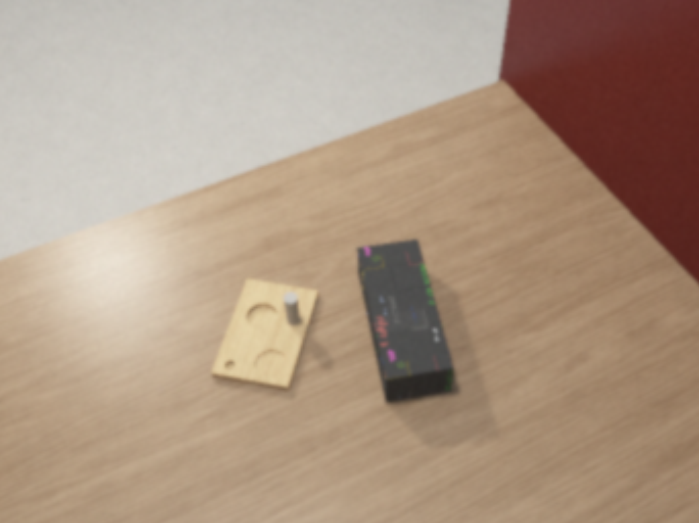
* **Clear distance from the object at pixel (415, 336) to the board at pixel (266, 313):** 2in
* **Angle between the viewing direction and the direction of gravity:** 38 deg
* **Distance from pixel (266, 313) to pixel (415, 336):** 9in
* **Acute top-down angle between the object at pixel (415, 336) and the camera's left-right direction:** 81 deg
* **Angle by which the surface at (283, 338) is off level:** 1 deg
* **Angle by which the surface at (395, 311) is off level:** 0 deg
